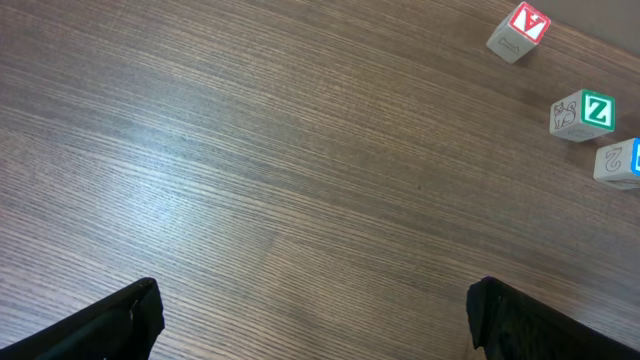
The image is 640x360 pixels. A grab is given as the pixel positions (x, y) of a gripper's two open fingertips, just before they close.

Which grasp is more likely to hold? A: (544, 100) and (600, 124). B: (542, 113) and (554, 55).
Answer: A

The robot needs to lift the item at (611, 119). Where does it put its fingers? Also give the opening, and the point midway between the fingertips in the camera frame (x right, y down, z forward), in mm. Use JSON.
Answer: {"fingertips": [[562, 156], [580, 87]], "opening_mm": 70, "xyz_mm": [216, -52, 276]}

